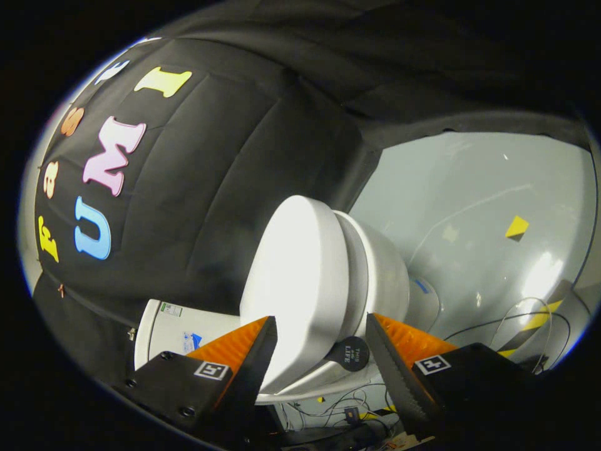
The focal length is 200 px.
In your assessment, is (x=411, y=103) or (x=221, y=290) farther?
(x=221, y=290)

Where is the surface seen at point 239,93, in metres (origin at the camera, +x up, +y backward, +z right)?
(0.615, -0.639, -0.264)

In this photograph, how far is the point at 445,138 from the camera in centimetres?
48.9

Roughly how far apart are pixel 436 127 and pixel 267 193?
728 mm

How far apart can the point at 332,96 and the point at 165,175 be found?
2.598 ft

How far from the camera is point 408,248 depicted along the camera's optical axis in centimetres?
49.9

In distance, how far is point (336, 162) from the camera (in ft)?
2.84

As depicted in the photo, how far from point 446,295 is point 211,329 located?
1.829 ft

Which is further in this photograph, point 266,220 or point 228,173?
point 266,220

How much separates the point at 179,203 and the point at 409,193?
2.789 feet

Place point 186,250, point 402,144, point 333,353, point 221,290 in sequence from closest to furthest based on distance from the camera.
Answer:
point 333,353 → point 402,144 → point 186,250 → point 221,290

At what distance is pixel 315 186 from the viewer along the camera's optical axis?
2.865 feet

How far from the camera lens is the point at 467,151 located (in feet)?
1.29

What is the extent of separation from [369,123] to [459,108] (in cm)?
43.6

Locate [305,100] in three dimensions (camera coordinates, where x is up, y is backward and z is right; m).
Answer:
(0.619, -0.731, 0.007)

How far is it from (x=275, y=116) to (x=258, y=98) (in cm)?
12.3

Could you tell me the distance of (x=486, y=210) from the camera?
30.9 centimetres

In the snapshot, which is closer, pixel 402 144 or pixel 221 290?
pixel 402 144

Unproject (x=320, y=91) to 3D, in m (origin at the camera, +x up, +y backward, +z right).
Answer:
(0.673, -0.714, 0.067)

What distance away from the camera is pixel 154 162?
0.64m

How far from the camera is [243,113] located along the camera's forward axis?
2.227ft

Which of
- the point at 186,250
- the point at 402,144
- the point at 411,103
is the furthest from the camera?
the point at 186,250

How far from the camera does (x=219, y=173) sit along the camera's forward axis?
2.425 feet
